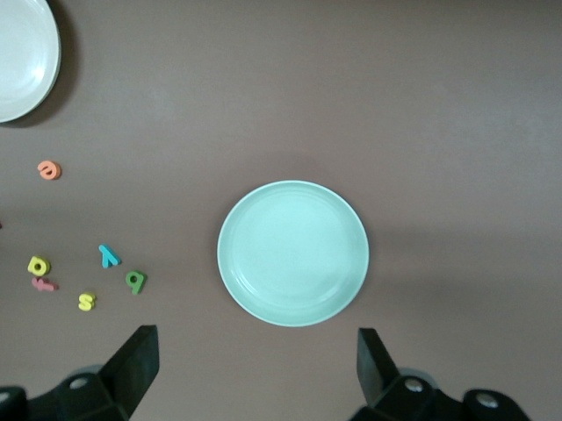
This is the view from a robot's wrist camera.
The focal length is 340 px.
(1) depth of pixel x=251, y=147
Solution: 45.5 cm
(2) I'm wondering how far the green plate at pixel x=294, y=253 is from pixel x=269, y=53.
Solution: 26.4 cm
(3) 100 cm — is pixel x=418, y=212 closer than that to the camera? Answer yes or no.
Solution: Yes
